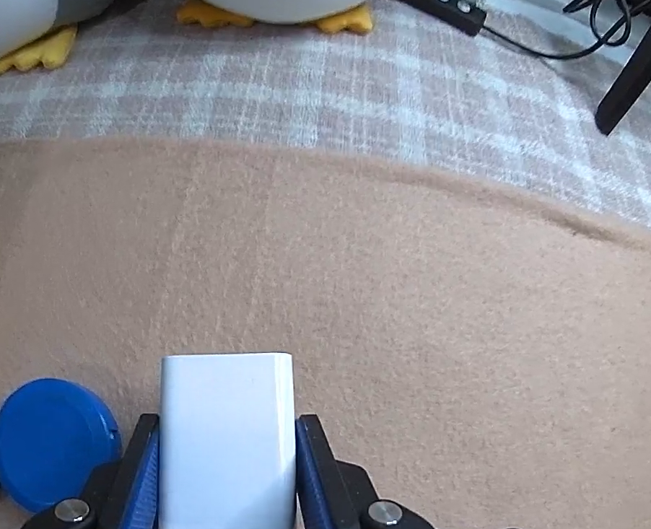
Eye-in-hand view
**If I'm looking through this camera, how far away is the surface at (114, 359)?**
14.3 cm

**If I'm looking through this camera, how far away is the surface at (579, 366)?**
16.0 cm

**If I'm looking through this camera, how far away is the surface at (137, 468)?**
8.2 cm

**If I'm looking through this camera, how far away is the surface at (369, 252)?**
16.8 cm

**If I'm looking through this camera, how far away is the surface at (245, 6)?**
19.6 cm

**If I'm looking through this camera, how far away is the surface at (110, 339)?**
14.6 cm

